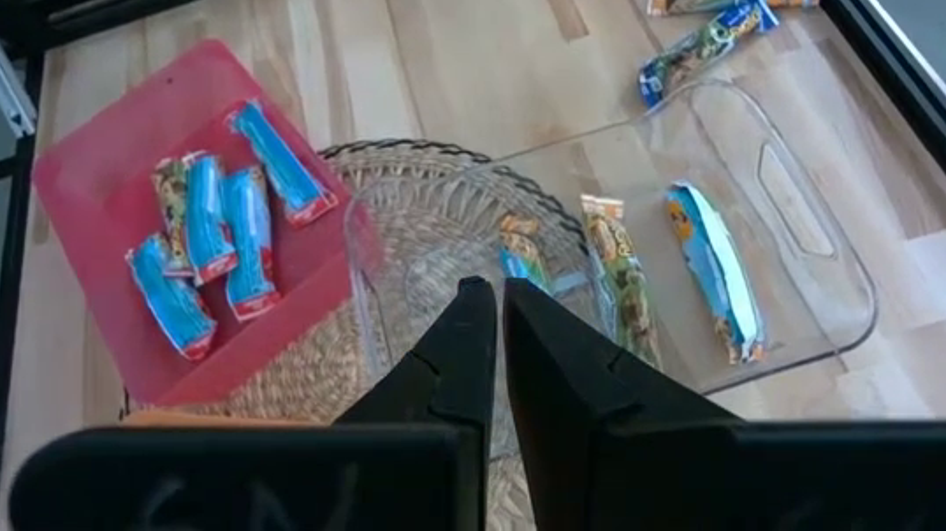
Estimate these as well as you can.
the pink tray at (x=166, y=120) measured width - 188 millimetres
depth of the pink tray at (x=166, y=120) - 504 millimetres
